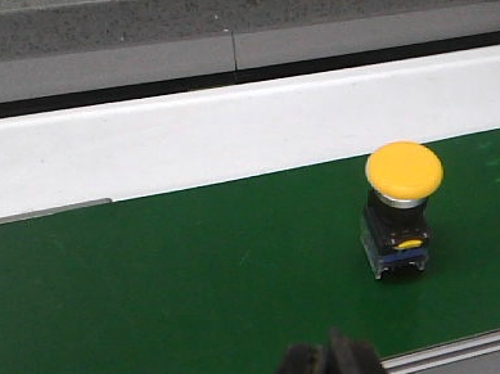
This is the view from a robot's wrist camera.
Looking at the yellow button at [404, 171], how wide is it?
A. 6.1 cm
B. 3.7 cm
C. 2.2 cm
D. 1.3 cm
B. 3.7 cm
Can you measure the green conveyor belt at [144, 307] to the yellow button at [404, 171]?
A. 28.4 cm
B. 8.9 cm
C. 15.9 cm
C. 15.9 cm
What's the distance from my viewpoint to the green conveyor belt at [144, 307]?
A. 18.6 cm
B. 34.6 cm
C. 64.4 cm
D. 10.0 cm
B. 34.6 cm
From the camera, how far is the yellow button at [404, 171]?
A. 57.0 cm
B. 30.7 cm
B. 30.7 cm
